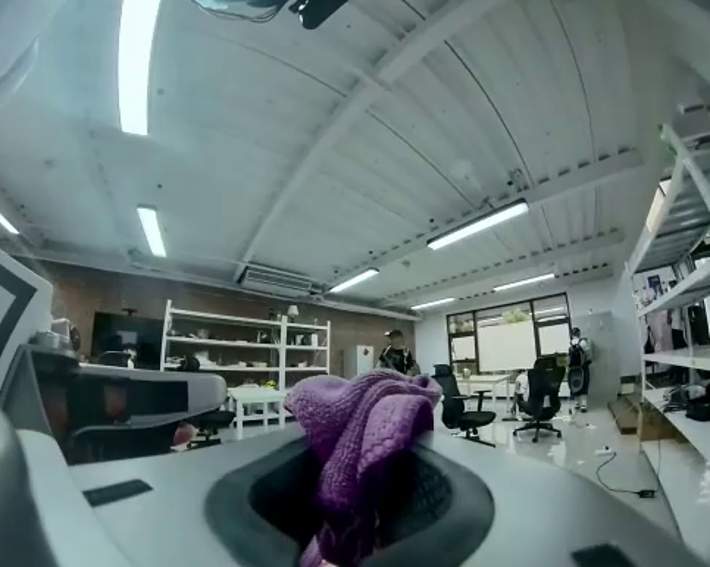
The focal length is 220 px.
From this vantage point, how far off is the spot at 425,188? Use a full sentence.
Measured from the camera, the spot at 425,188 is 2.214m away.
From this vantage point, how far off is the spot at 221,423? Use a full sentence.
Measured from the camera, the spot at 221,423 is 1.939m away.
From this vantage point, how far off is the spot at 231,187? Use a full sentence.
Measured from the camera, the spot at 231,187 is 2.060m away.
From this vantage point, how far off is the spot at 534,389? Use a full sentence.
Measured from the camera, the spot at 534,389 is 2.108m away.
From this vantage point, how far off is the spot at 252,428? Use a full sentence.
Measured from the camera, the spot at 252,428 is 2.959m away.
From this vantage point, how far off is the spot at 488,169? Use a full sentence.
Measured from the camera, the spot at 488,169 is 1.872m away.
